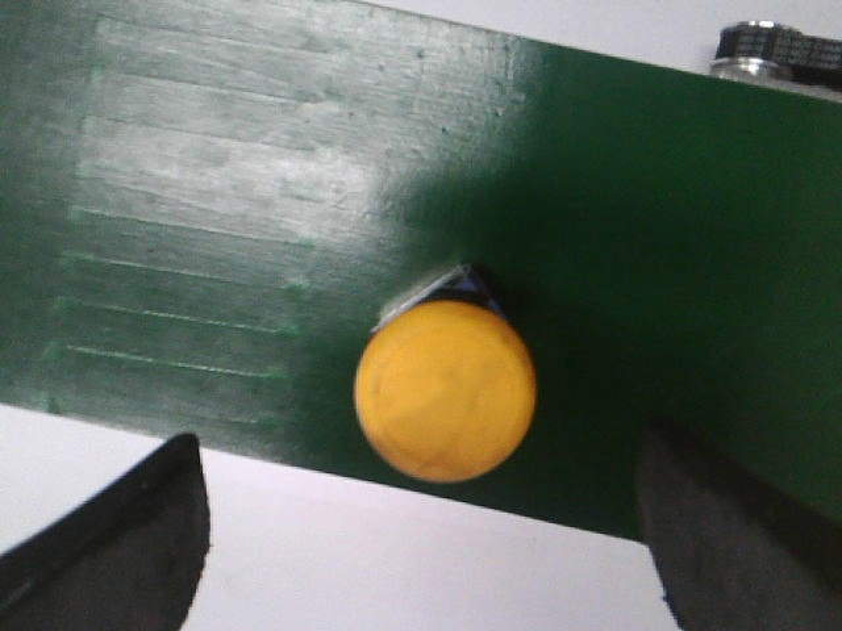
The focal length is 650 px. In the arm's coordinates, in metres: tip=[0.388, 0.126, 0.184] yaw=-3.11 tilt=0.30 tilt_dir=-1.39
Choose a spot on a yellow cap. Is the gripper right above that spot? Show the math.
Yellow cap: pixel (446, 389)
Where the gripper would land: (436, 452)
Gap right in the image ≈ 0.002 m
Gap up in the image ≈ 0.013 m
Image right, in the arm's axes = (cos(yaw), sin(yaw)) = (cos(-3.11), sin(-3.11)) = (-1.000, -0.032)
Image up, in the arm's axes = (-sin(yaw), cos(yaw)) = (0.032, -1.000)
Move = gap right · image right + gap up · image up = 0.002 · (-1.000, -0.032) + 0.013 · (0.032, -1.000) = (-0.002, -0.013) m
Goal = tip + move = (0.388, 0.126) + (-0.002, -0.013) = (0.386, 0.113) m
Distance to move = √((-0.002)² + (-0.013)²) = 0.013 m
Lined up (within 0.02 m)? 0.013 < 0.02, so yes
